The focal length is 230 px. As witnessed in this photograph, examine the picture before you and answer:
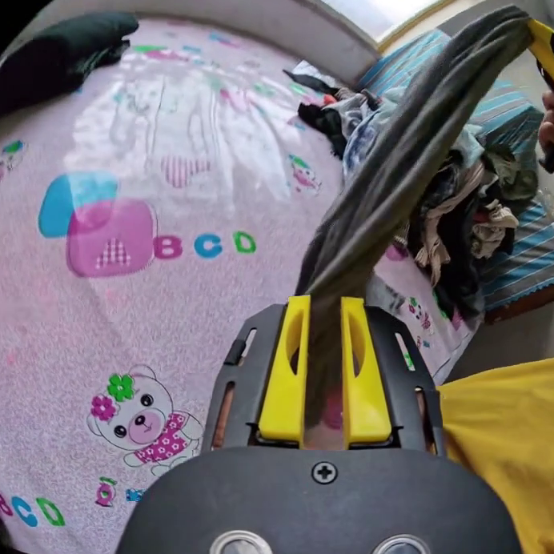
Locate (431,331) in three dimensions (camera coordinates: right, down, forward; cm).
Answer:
(61.7, 20.8, 74.3)

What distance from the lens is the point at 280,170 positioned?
25.90 inches

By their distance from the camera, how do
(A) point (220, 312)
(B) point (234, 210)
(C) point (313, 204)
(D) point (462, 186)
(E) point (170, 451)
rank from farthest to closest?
(D) point (462, 186) > (C) point (313, 204) > (B) point (234, 210) > (A) point (220, 312) > (E) point (170, 451)

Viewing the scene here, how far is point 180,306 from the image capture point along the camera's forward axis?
1.218 feet

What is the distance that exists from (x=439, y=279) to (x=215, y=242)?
988 millimetres

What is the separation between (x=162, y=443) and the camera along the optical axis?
0.865ft

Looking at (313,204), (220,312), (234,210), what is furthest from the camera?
(313,204)

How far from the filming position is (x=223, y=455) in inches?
1.94

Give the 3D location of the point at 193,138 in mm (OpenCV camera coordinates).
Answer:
(-240, -377, 546)

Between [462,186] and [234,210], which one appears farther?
[462,186]

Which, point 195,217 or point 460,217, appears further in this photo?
point 460,217

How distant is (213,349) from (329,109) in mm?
1178

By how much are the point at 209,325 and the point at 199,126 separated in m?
0.575

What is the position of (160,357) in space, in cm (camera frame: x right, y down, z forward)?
(-18.9, 12.0, 32.3)

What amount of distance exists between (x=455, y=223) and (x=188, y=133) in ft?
3.883

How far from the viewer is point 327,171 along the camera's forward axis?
2.646ft

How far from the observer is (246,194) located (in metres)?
0.544

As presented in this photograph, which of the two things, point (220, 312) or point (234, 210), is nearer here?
point (220, 312)

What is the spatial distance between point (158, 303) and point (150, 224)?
0.156 m

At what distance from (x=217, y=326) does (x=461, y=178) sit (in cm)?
122.7

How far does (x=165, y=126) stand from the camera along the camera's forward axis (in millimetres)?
518

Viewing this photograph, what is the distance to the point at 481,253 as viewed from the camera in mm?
1092

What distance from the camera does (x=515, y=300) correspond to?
1064mm
